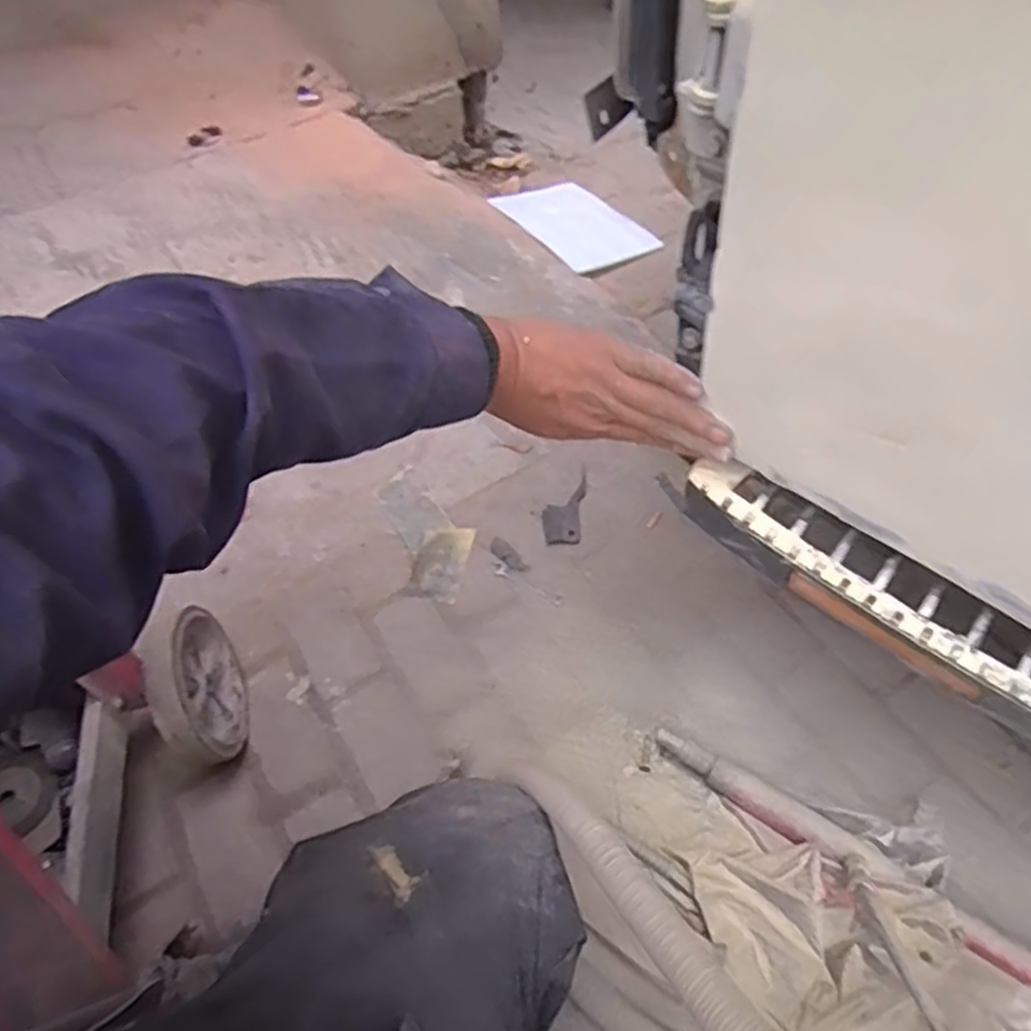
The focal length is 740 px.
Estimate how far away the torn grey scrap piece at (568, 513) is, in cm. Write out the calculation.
Edge pixels: (583, 467), (572, 546)
Real span ≈ 12.4 cm
Apparent span = √((583 − 572)² + (546 − 467)²) = 80 px
Depth = focal length × real span / apparent span = 740 × 12.4 / 80 = 114.7 cm
